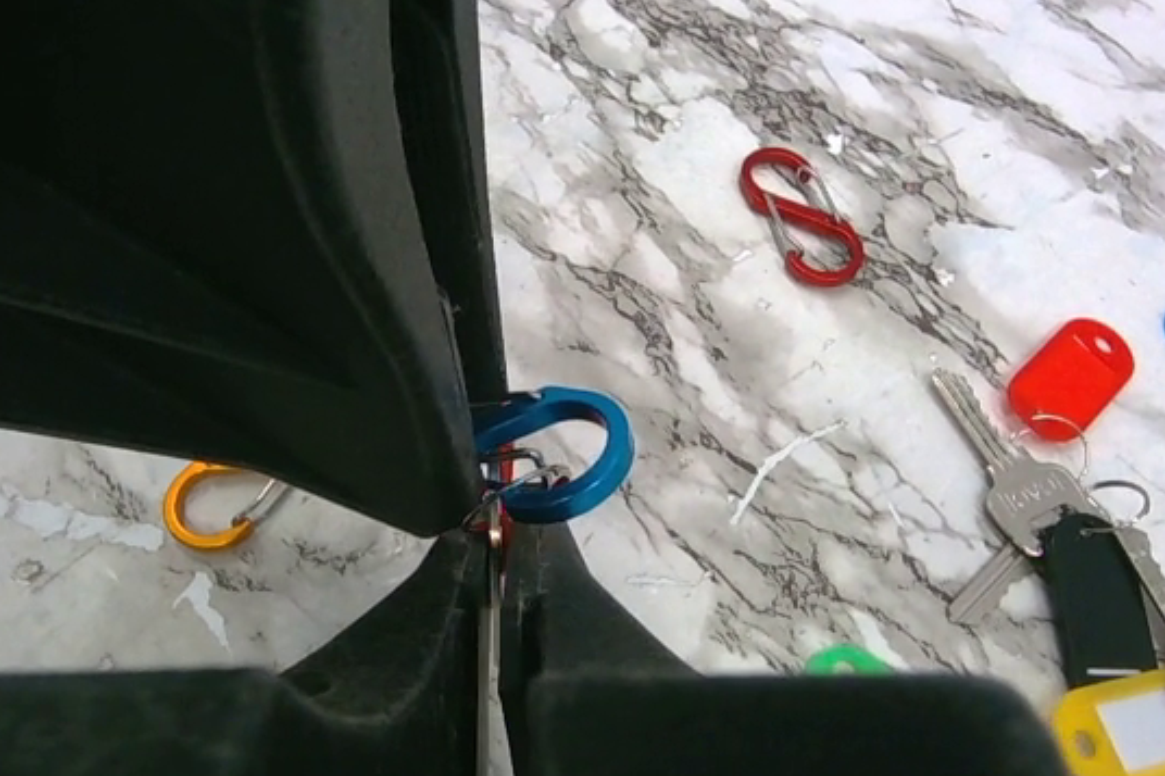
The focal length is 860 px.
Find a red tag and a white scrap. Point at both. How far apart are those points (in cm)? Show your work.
Red tag: pixel (1070, 381), depth ≈ 22.7 cm
White scrap: pixel (837, 424), depth ≈ 22.1 cm
Gap in the image plane ≈ 6.6 cm
Depth gap = 22.7 − 22.1 = 0.6 cm
Distance = √(gap in the image plane² + depth gap²) = √(6.6² + 0.6²) = 6.6 cm
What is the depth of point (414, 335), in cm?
8.6
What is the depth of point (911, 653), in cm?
19.5
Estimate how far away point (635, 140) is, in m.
0.262
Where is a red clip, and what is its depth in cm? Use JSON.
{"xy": [818, 218], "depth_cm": 24.4}
